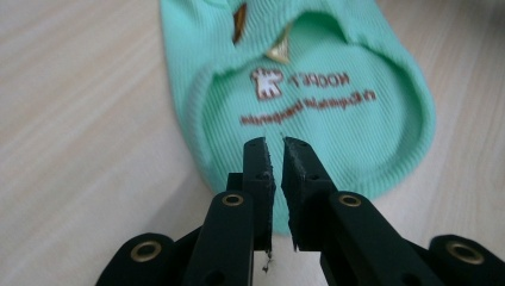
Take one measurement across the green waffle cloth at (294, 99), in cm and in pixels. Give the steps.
Real span ≈ 16.7 cm
Edges: (173, 99), (431, 99)
Span in pixels = 431 - 173 = 258 px
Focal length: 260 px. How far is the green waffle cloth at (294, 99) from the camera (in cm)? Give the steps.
Distance = focal length × real span / span in pixels = 260 × 16.7 / 258 = 16.8 cm
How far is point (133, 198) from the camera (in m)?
0.13
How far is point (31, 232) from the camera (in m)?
0.12
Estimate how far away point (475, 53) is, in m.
0.20
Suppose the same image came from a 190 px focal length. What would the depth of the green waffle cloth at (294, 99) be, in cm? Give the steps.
Distance = focal length × real span / span in pixels = 190 × 16.7 / 258 = 12.3 cm
